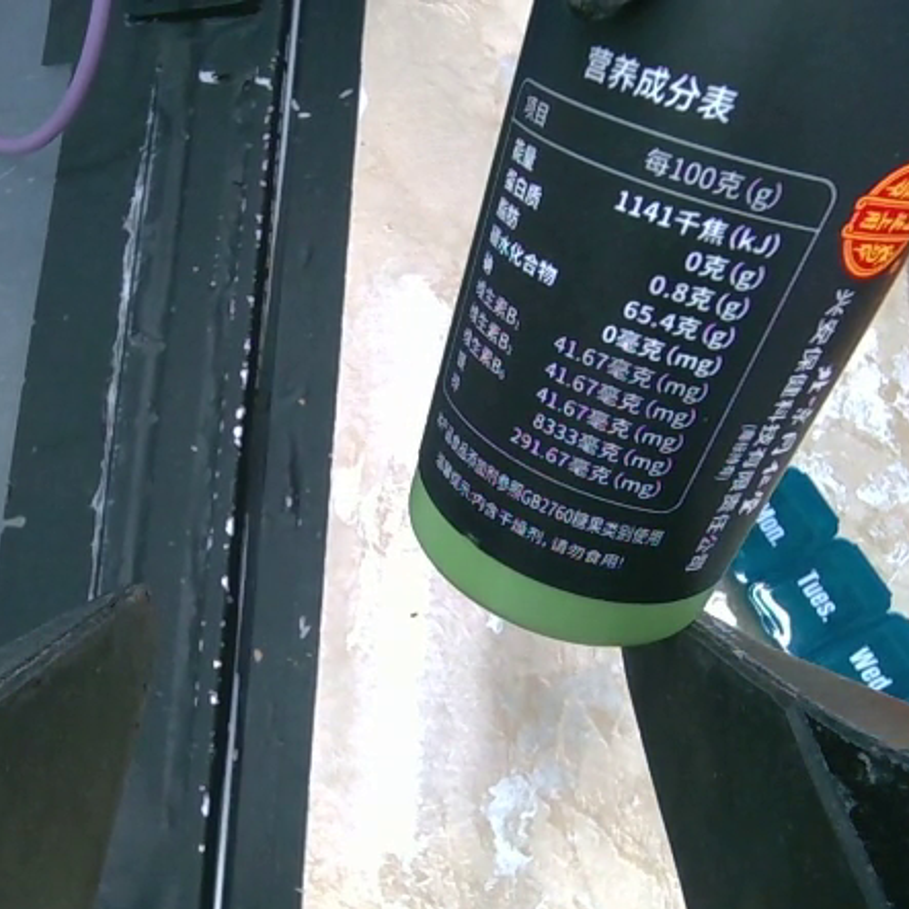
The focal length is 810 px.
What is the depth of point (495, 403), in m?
0.102
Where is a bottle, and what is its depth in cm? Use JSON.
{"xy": [717, 183], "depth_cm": 8.0}
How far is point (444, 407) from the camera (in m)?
0.112
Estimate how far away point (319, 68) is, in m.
0.380
